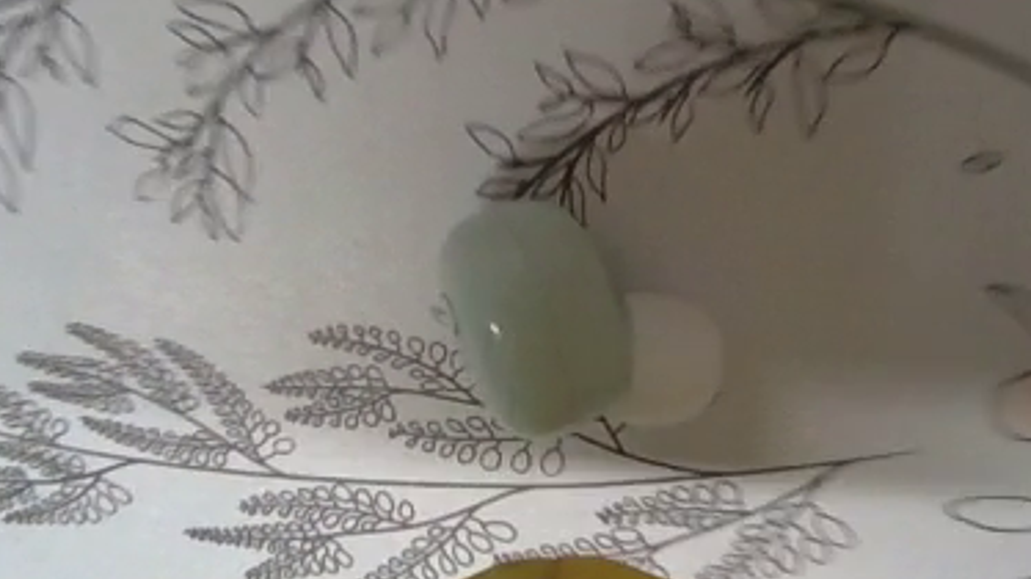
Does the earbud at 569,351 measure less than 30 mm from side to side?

yes

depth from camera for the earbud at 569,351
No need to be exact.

about 0.09 m

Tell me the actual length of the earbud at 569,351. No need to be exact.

about 0.03 m

